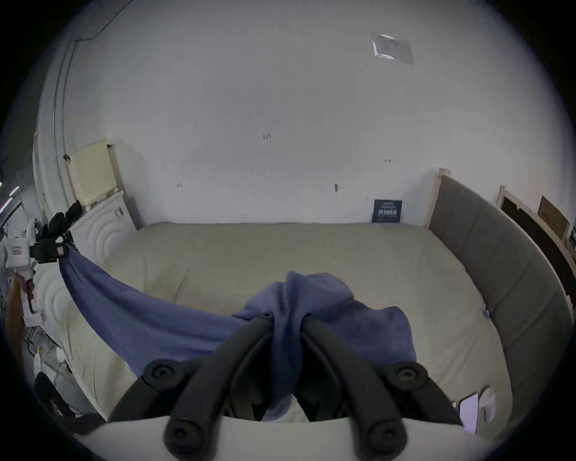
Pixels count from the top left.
Question: Is the separation between point x=259, y=119 and the camera under 500 millimeters?
Answer: No

Question: What's the distance from my viewpoint to point x=389, y=293?
Answer: 471 millimeters

Question: Quick one: point x=219, y=261 or point x=234, y=166, which is farther out from the camera?
Answer: Point x=234, y=166

Question: Taking 320 millimeters as the threshold, is point x=411, y=259 beyond it from the camera?
Answer: Yes

